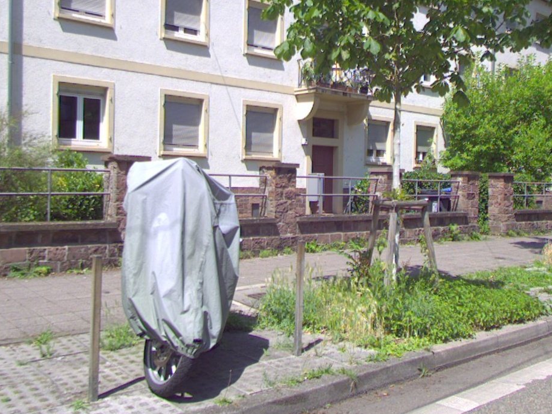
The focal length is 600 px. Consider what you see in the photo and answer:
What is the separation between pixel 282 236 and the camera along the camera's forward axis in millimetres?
10580

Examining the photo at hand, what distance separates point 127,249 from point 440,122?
2099 centimetres

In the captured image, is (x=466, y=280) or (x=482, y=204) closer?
(x=466, y=280)

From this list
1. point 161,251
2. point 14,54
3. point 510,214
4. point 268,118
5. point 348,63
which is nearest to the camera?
point 161,251

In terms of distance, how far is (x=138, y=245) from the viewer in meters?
4.09

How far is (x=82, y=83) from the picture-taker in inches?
567

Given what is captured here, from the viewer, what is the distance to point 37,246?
7961 millimetres

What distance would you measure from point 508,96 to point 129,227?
66.0 ft

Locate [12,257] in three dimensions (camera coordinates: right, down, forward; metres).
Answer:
(-3.38, 0.63, 7.77)

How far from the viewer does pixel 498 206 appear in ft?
50.6

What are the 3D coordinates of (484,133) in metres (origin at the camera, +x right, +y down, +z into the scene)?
(7.20, -2.45, 20.53)

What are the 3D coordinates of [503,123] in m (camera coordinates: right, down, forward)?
(8.26, -2.90, 21.54)

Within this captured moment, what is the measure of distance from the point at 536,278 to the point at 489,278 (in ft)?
2.99

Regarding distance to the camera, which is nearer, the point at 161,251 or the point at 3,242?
the point at 161,251

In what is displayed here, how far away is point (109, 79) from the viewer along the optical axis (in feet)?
48.5

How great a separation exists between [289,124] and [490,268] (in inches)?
386

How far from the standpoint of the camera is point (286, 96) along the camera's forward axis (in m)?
18.4

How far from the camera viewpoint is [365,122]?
20.6 m

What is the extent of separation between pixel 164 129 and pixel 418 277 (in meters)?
10.0

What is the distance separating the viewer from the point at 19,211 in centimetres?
840

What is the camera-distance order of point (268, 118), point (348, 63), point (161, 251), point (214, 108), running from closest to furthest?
point (161, 251), point (348, 63), point (214, 108), point (268, 118)

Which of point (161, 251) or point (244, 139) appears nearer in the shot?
point (161, 251)

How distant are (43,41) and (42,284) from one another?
328 inches
